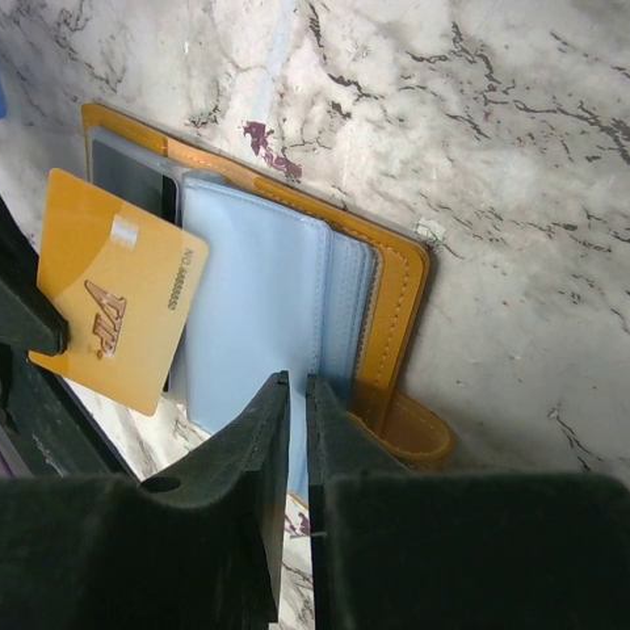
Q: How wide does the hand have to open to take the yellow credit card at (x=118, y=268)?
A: The yellow credit card at (x=118, y=268): about 0.055 meters.
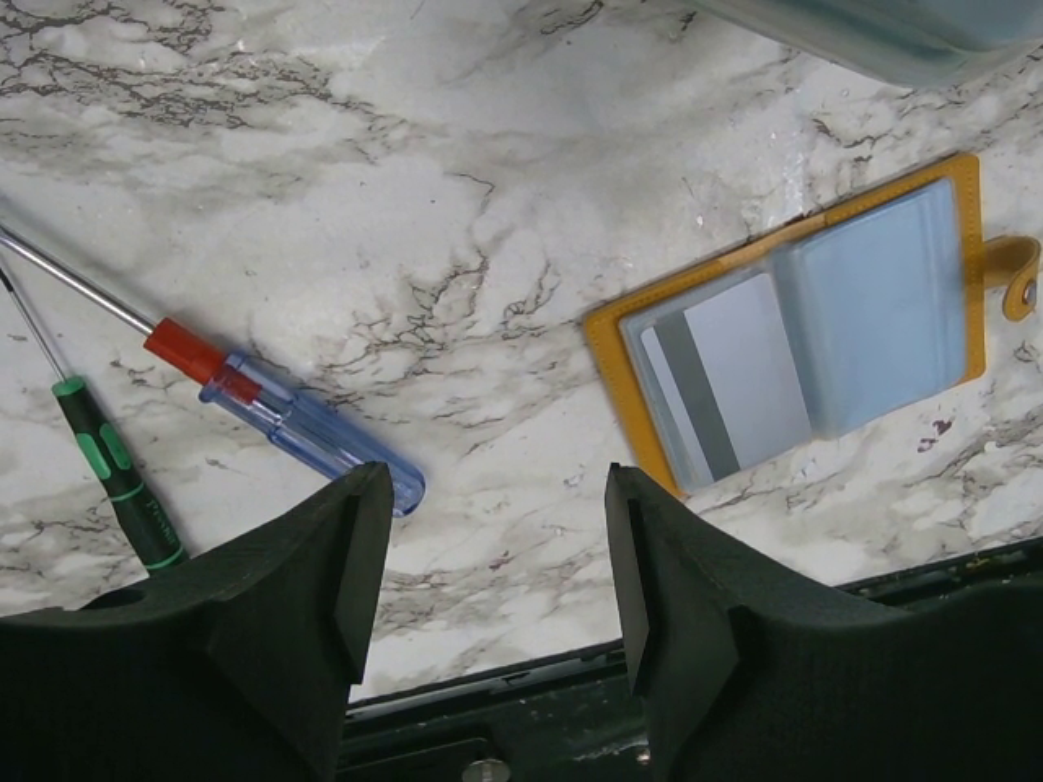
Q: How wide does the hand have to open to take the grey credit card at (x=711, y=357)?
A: The grey credit card at (x=711, y=357): about 0.062 meters.
